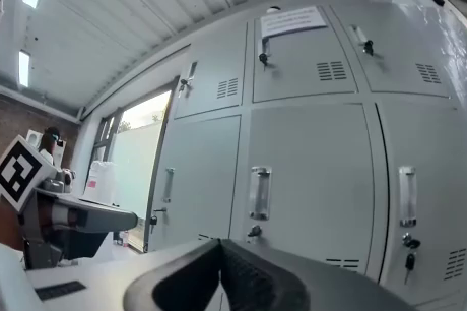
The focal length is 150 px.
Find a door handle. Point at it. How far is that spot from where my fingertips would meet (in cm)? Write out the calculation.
Where the fingertips would meet: at (213, 235), depth ≈ 10.7 cm
Door handle: at (260, 193), depth ≈ 31.6 cm
Ahead = object depth − fingertip depth = 31.6 − 10.7 = 20.9 cm
Right of the fingertips ≈ 8.6 cm
Down from the fingertips ≈ 1.2 cm
Distance = √(ahead² + right² + down²) = √(20.9² + 8.6² + 1.2²) = 22.6 cm
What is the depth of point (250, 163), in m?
0.35
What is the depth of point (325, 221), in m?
0.24
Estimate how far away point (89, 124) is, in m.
2.81
